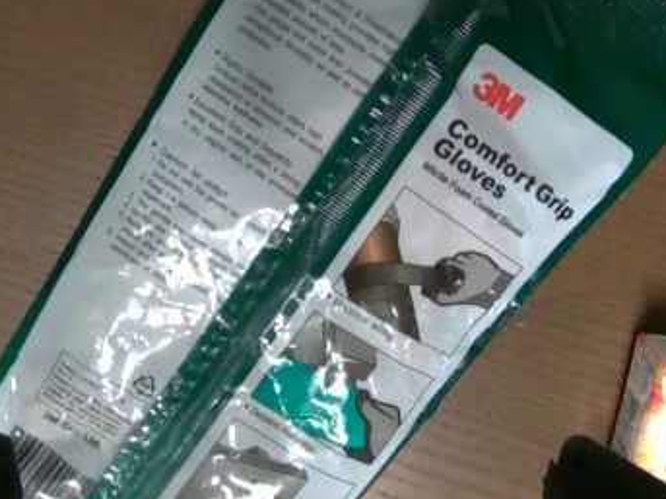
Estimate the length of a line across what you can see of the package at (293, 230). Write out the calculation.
True size ≈ 13.1 cm
Edge pixels: (149, 105), (459, 373)
Size in the image = √((459 − 149)² + (373 − 105)²) = 410 px
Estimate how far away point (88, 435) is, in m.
0.22
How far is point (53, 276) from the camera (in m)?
0.22
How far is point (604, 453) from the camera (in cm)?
8.2
